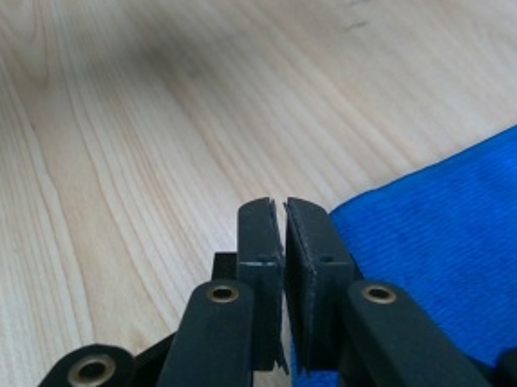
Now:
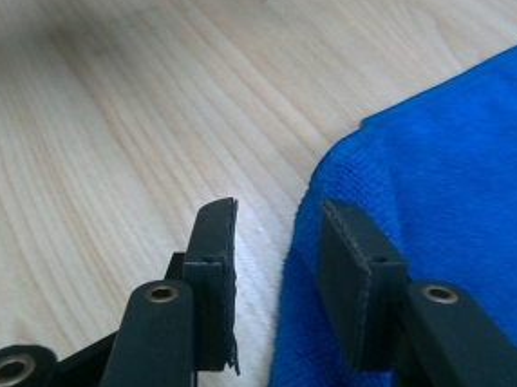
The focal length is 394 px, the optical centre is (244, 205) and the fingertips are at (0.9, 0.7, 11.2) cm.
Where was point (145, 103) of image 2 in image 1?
[240, 126]
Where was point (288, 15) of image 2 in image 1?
[372, 45]
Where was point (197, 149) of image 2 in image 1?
[293, 173]
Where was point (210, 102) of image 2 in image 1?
[302, 127]
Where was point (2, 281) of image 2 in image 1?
[117, 290]
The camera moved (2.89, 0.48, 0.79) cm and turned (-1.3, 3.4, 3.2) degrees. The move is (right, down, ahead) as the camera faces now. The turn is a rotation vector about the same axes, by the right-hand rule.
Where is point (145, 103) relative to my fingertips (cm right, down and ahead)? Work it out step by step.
Match in image 1: (240, 126)
Lens distortion: small
Without the rotation = (240, 126) rotated by (1.3, -3.4, -3.2) degrees = (212, 117)
Shift in x = 212 - 145 = 67 px
Pixels from centre = 212 - 244 = -32 px
Depth = (focal length * move right - pixels from centre * move ahead) / shift = (394 * 2.89 - (-32) * 0.79) / 67 = (1138.66 - (-25.28)) / 67 = 1163.94 / 67 = 17.4 cm
Right of the camera = (x - centre x) * depth / focal length = (145 - 244) * 17.4 / 394 = -4.4 cm
Down from the camera = (y - centre y) * depth / focal length = (103 - 205) * 17.4 / 394 = -4.5 cm
From the fingertips = (right, down, depth) - fingertips = (-4.4, -4.5, 17.4) - (0.9, 0.7, 11.2) = (-5.3, -5.2, 6.2) cm
Would the fingertips close on that exact spot? no
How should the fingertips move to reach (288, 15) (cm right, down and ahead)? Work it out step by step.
Match in image 1: (372, 45)
Lens distortion: small
Without the rotation = (372, 45) rotated by (1.3, -3.4, -3.2) degrees = (338, 31)
Shift in x = 338 - 288 = 50 px
Pixels from centre = 338 - 244 = 94 px
Depth = (focal length * move right - pixels from centre * move ahead) / shift = (394 * 2.89 - 94 * 0.79) / 50 = (1138.66 - 74.26) / 50 = 1064.4 / 50 = 21.3 cm
Right of the camera = (x - centre x) * depth / focal length = (288 - 244) * 21.3 / 394 = 2.4 cm
Down from the camera = (y - centre y) * depth / focal length = (15 - 205) * 21.3 / 394 = -10.3 cm
From the fingertips = (right, down, depth) - fingertips = (2.4, -10.3, 21.3) - (0.9, 0.7, 11.2) = (1.5, -11.0, 10.1) cm
Would the fingertips close on that exact spot? no
